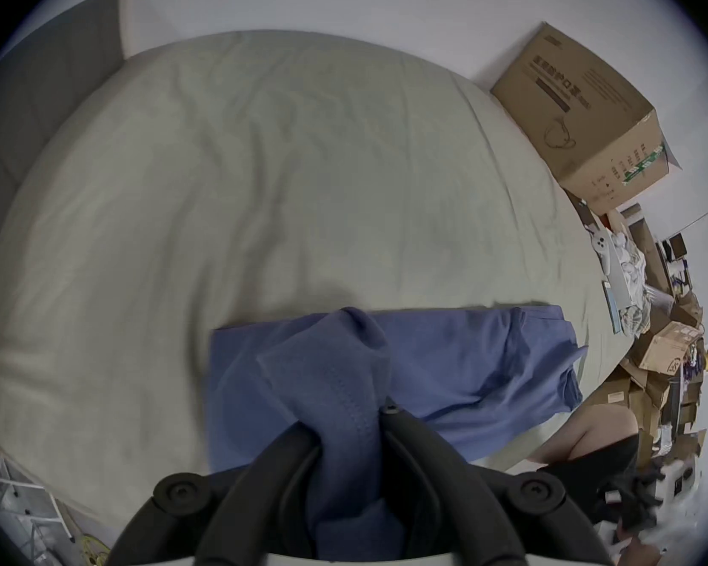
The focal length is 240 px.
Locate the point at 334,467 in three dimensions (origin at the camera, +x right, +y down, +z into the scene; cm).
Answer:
(-0.7, 6.4, 6.8)

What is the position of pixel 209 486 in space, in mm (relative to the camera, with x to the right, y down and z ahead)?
(-42, 58, 45)

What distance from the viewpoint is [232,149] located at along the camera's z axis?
26.0 centimetres

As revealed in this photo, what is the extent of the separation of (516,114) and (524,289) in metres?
0.891

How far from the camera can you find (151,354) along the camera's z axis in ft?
0.525

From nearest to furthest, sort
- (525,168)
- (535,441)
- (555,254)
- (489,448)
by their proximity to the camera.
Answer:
(489,448), (535,441), (555,254), (525,168)

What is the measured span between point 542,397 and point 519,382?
6.3 centimetres

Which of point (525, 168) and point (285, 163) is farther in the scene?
point (525, 168)

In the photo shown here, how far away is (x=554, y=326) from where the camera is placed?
0.270 meters

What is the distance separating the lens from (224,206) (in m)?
0.230

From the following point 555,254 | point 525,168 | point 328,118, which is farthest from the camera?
point 525,168

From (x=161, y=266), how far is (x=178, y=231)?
0.041m

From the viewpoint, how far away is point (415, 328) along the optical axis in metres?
0.224

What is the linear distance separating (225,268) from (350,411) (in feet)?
0.610

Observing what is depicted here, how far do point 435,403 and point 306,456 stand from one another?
0.174m

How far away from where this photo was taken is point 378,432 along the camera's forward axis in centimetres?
7.7

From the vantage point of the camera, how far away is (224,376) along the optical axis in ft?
0.551

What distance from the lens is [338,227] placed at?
0.842 feet

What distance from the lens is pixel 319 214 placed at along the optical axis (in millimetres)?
256

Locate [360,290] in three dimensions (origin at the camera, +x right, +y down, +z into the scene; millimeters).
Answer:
(6, 7, 237)

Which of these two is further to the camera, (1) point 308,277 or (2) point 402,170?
(2) point 402,170

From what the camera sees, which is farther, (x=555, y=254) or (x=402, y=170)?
(x=555, y=254)

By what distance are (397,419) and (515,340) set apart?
9.87 inches
